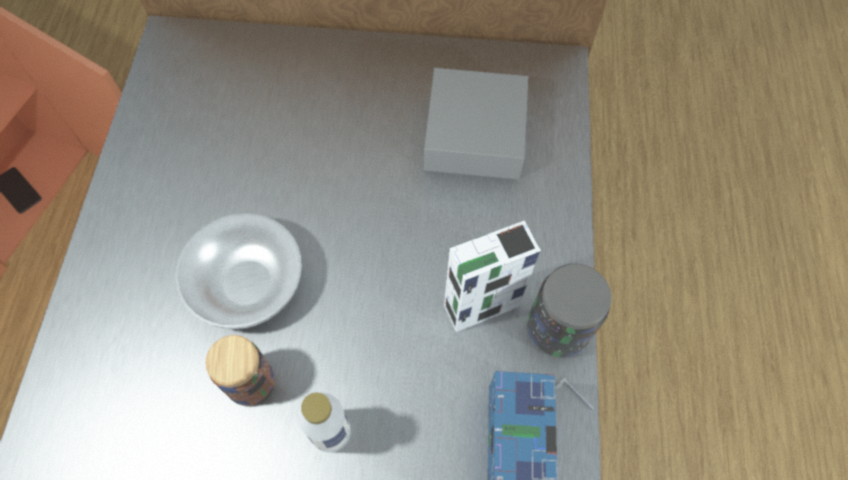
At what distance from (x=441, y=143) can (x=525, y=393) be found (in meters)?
0.356

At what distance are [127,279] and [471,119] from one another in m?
0.505

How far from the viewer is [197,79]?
3.386 feet

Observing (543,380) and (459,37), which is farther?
(459,37)

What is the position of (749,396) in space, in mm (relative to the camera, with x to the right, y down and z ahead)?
(797, 383, 1662)

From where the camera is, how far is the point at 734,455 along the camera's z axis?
160.0cm

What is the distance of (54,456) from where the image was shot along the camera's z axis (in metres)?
0.787

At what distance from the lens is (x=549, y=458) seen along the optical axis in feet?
2.371

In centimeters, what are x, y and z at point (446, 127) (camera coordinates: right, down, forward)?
(3.1, -15.4, 93.2)

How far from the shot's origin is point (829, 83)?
2094 mm

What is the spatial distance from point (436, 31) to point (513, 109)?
0.760 ft

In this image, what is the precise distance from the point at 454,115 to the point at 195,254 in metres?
0.392

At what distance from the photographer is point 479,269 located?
0.710m

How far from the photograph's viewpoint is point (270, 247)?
895 mm

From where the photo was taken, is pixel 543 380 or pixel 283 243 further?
pixel 283 243

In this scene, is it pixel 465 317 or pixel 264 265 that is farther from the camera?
pixel 264 265

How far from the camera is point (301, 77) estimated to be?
103.6 cm
